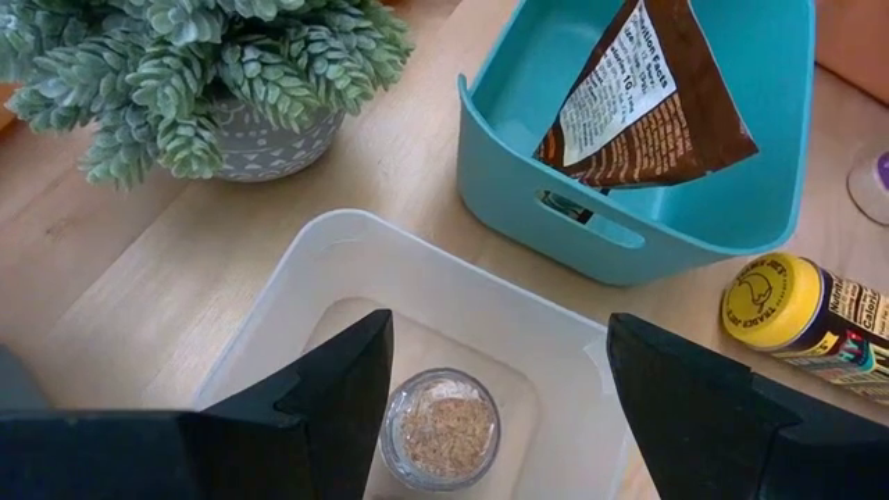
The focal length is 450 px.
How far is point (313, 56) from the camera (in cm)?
14.4
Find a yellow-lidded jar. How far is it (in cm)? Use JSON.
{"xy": [800, 313], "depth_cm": 20.4}
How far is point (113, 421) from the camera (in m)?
0.035
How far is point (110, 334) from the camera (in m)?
0.186
